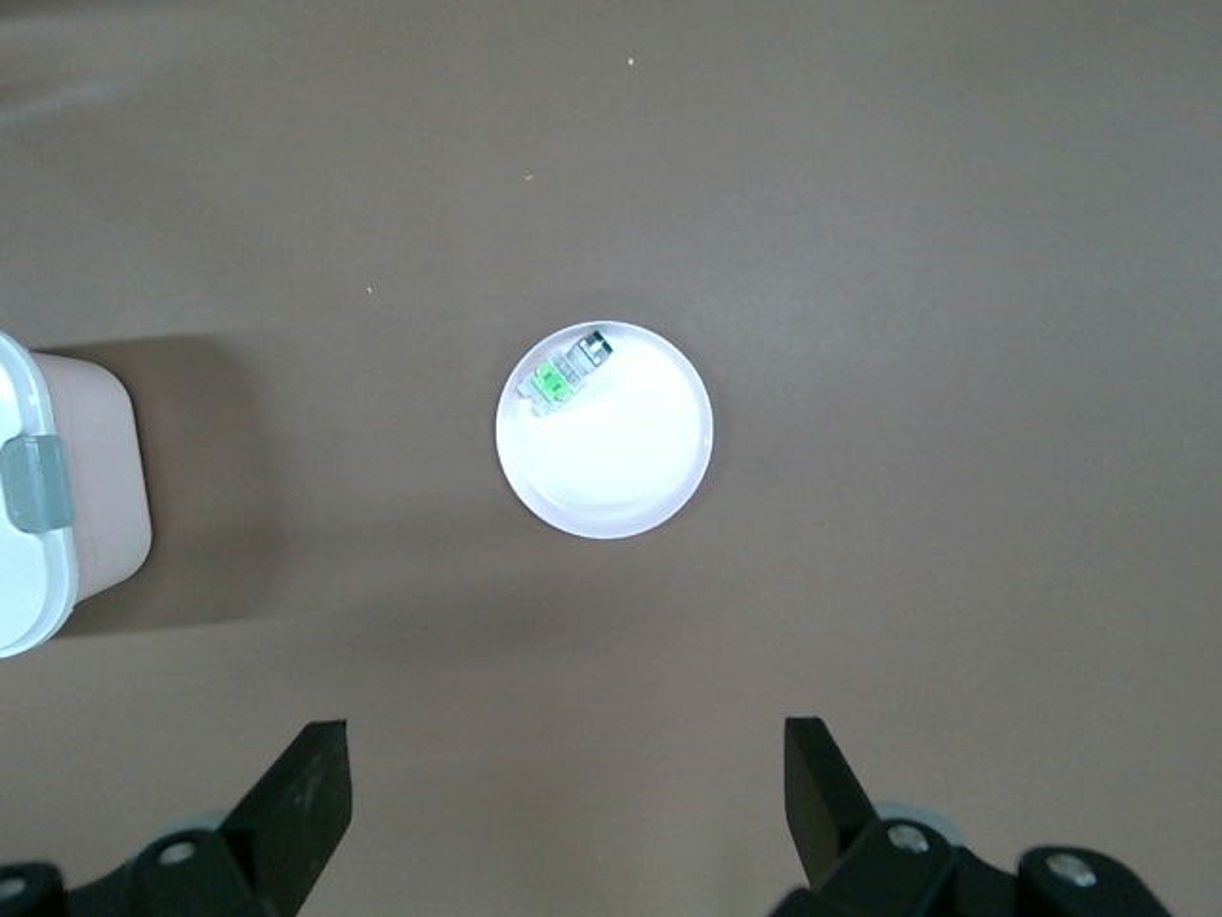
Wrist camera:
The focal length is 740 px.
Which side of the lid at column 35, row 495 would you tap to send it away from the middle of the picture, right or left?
right
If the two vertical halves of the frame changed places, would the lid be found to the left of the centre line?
no
